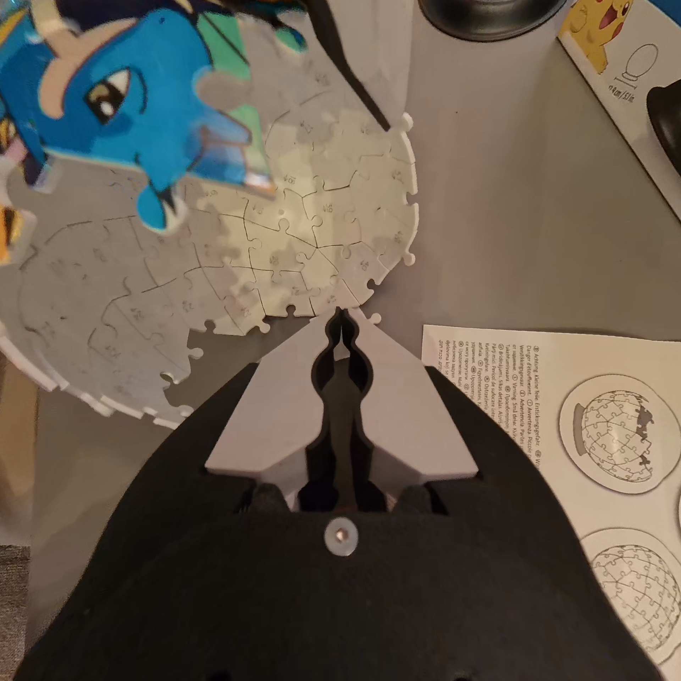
Q: Estimate the camera's range to the white instruction sheet at x=571, y=424. Give it in cm. Say it as you would aloud.
A: Thirteen centimetres
Q: distance camera the black round stand at x=490, y=18
Give it in cm. Say it as you would aloud.
A: Seventeen centimetres
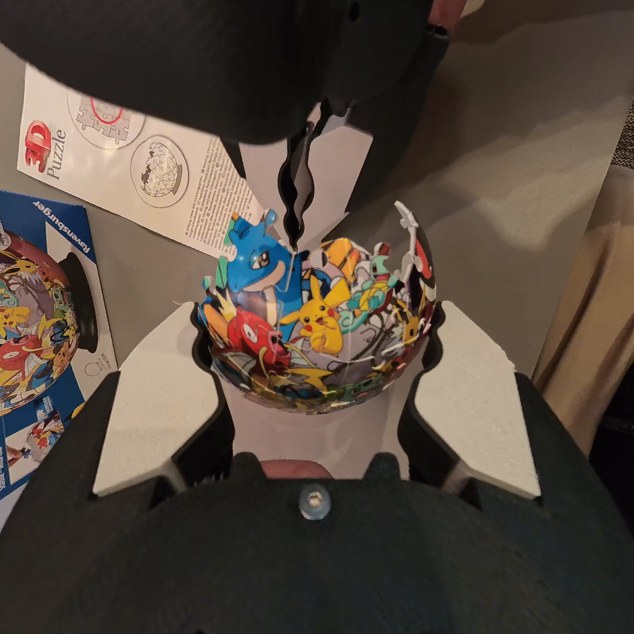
Q: Estimate the camera's range to the blue puzzle box at x=51, y=308. Give it in cm. Say it as you would aloud.
A: Twenty centimetres
Q: distance camera the beige cushion at x=590, y=308
Give it in cm. Say it as you would aloud.
A: Twenty-two centimetres
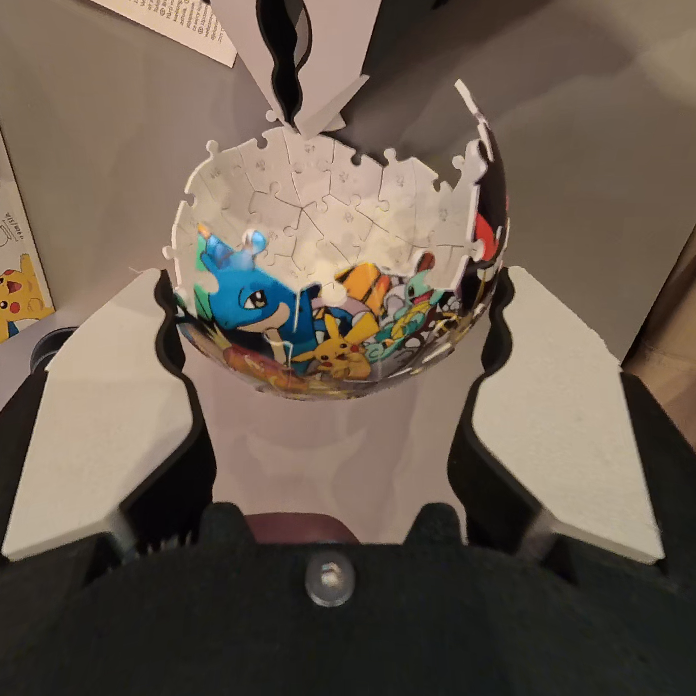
Q: Estimate the camera's range to the half-built puzzle ball at x=320, y=313. Give it in cm. Say it as you would aloud.
A: Nine centimetres
Q: distance camera the grey table at x=83, y=123
Give it in cm. Say it as you would aloud.
A: Twenty centimetres
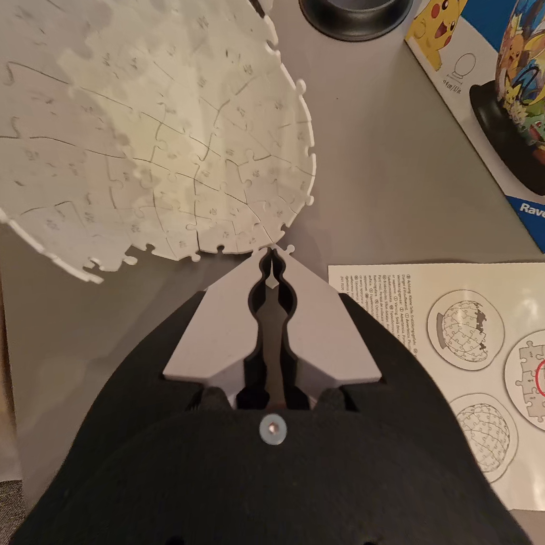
Q: Estimate the camera's range to the white instruction sheet at x=442, y=339. Give it in cm. Say it as you would aloud.
A: Fifteen centimetres
Q: distance camera point x=159, y=186
Give it in cm. Say it as you would aloud.
A: Fifteen centimetres
